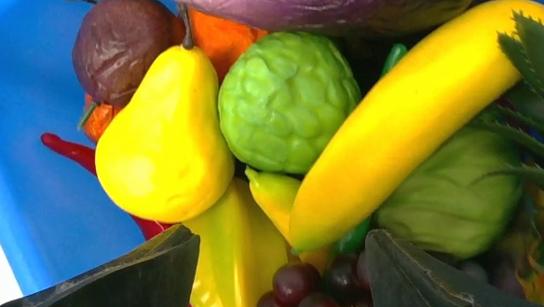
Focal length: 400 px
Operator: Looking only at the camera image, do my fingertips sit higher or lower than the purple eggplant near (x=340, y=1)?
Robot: In the camera image, the fingertips appear lower than the purple eggplant near (x=340, y=1).
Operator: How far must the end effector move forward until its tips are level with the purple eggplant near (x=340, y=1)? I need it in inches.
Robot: Something like 2.8 inches.
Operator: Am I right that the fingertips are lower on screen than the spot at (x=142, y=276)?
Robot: No.
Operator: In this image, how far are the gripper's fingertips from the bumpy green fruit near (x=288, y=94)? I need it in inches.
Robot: 2.6 inches, roughly.
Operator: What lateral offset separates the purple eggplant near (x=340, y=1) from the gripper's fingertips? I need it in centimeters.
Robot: Around 2.3 centimeters to the right.
